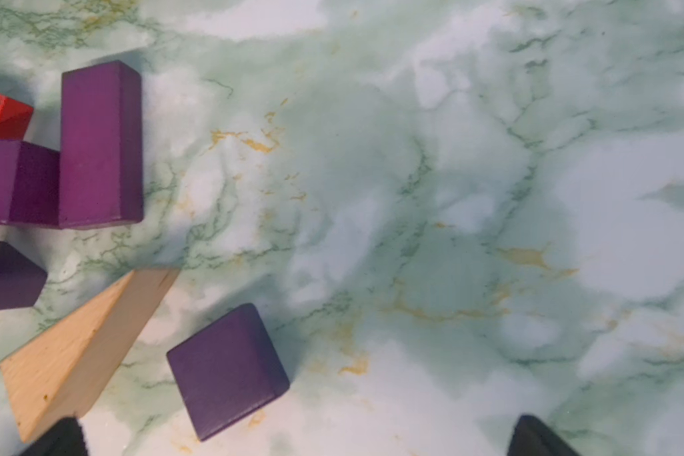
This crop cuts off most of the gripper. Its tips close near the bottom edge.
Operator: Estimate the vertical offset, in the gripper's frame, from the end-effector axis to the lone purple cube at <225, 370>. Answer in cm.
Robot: Down: 2.5 cm
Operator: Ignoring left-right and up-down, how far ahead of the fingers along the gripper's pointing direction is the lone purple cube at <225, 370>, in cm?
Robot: About 4.1 cm
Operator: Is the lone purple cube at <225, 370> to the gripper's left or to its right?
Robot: Left
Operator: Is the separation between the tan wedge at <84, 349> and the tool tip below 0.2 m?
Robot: Yes
